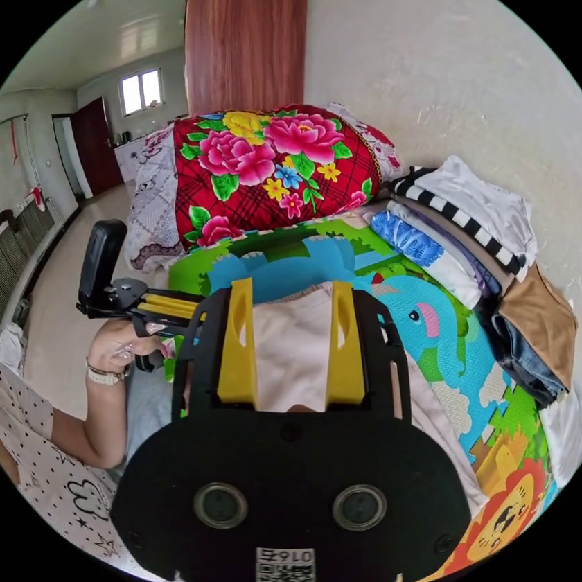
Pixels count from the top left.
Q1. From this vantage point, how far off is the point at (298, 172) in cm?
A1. 57.5

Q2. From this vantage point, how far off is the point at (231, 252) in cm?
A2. 52.3

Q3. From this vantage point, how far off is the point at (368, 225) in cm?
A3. 65.8

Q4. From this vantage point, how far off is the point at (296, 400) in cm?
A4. 27.9

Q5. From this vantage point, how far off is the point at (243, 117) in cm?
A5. 60.0

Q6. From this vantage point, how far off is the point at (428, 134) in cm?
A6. 53.6

